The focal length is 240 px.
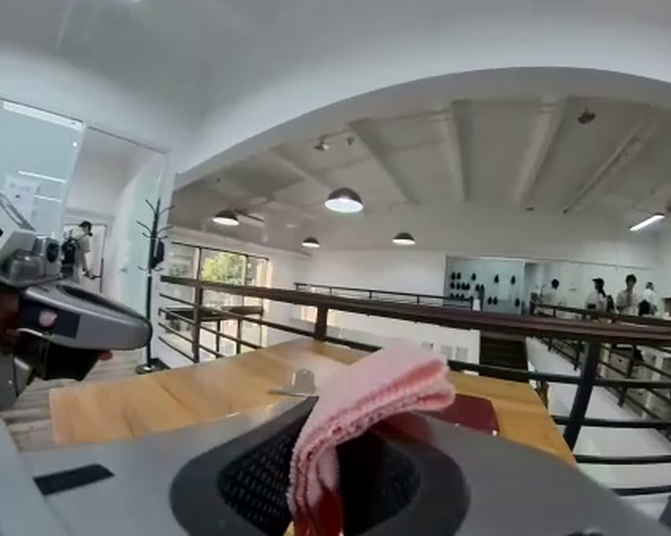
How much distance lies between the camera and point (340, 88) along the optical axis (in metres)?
1.243

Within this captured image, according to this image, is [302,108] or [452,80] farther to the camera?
[302,108]

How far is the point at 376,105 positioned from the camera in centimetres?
121.6

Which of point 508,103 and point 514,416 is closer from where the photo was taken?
point 514,416

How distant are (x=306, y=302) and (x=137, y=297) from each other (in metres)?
1.997

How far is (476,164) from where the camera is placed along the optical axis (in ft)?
12.510

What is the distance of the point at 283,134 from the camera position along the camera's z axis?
154.5 centimetres

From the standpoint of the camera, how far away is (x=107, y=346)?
13.5cm

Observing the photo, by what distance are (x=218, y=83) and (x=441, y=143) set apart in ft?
10.760

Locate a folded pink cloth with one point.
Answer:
(362, 394)

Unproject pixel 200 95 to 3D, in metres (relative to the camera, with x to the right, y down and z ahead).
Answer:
(-1.535, -2.023, 2.258)

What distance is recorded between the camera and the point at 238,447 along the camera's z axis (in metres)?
0.057

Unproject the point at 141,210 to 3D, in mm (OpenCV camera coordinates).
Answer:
(-2090, -661, 2166)

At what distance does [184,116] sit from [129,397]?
2897 mm

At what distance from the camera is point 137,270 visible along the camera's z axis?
2043mm

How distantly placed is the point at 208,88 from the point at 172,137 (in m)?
0.799

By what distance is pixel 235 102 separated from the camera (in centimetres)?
187.4
